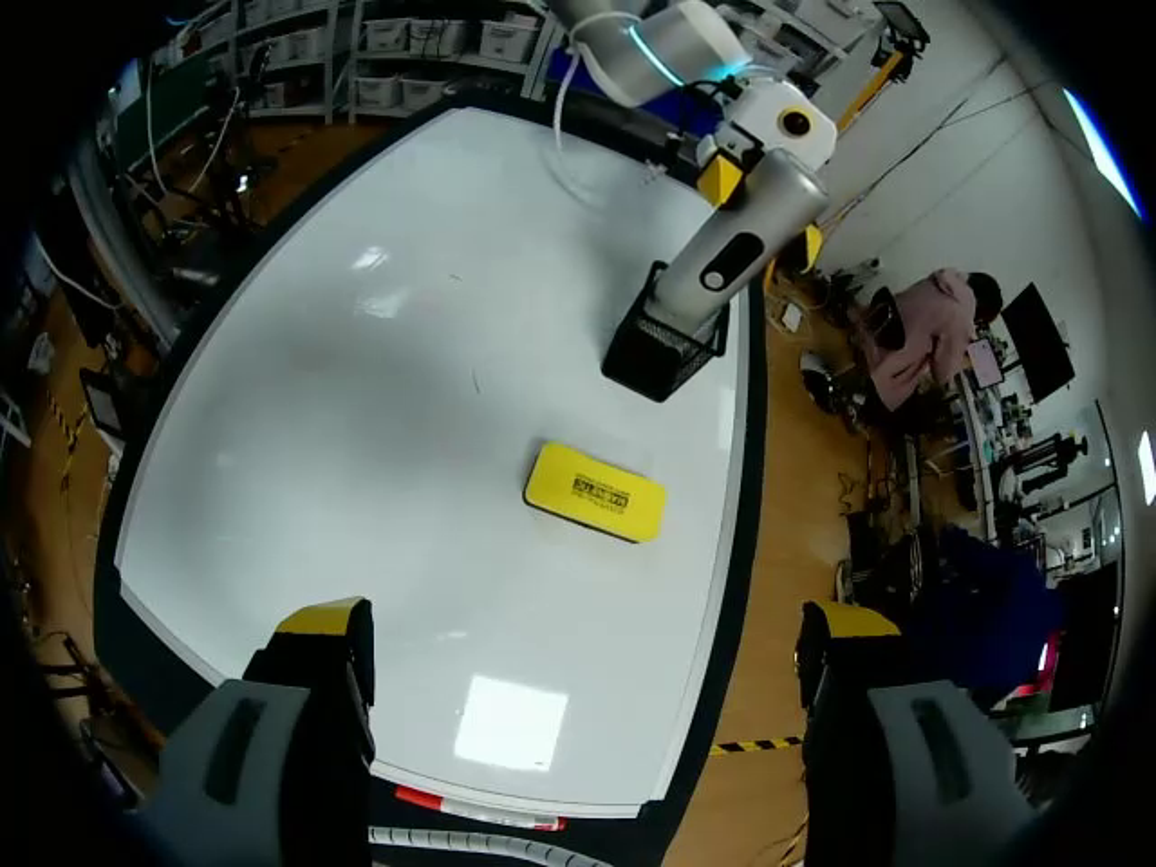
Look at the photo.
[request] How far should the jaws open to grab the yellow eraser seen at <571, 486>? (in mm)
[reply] Around 52mm across.
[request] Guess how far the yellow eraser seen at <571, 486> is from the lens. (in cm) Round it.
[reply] Maybe 29cm.
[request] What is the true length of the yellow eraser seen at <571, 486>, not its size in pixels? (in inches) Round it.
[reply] Approximately 4in.
